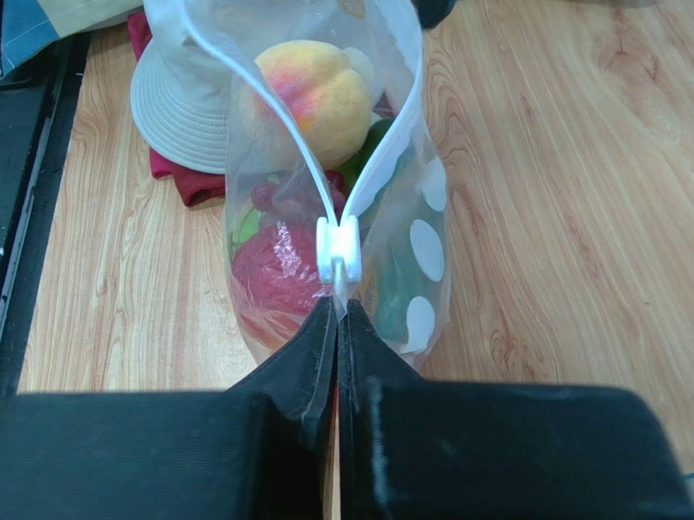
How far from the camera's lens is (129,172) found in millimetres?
432

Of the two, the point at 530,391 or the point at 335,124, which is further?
the point at 335,124

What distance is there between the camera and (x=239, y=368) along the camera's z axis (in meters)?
0.338

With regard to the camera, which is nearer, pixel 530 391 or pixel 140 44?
pixel 530 391

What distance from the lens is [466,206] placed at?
0.389 metres

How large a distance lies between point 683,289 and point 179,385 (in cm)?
37.4

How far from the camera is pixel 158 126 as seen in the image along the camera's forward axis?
400 millimetres

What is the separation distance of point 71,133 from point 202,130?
18.8 cm

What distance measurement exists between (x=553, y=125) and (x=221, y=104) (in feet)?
0.949

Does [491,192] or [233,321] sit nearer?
[233,321]

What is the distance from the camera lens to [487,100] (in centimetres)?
44.0

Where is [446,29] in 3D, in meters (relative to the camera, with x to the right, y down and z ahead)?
(0.104, -0.243, 0.489)

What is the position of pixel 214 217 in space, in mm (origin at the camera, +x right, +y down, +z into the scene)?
(-115, -37, 400)

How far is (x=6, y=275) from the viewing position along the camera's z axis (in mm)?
395

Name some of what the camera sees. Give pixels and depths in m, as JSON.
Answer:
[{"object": "red ball", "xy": [272, 279], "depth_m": 0.192}, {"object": "orange ball", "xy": [319, 92], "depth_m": 0.243}, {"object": "white slider", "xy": [337, 250], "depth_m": 0.141}]

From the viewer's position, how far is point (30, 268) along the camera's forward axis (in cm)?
39.8

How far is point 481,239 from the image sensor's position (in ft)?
1.225

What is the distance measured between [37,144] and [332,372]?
0.503 metres
